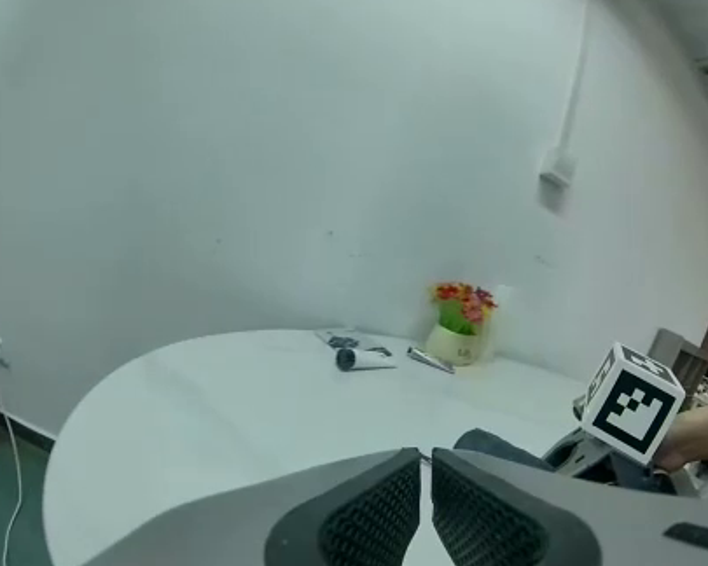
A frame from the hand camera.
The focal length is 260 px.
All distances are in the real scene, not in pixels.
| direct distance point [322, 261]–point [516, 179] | 53.7 centimeters. |
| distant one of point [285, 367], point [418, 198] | Point [418, 198]. |
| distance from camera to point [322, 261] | 61.7 centimeters. |
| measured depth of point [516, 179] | 59.1 centimeters. |
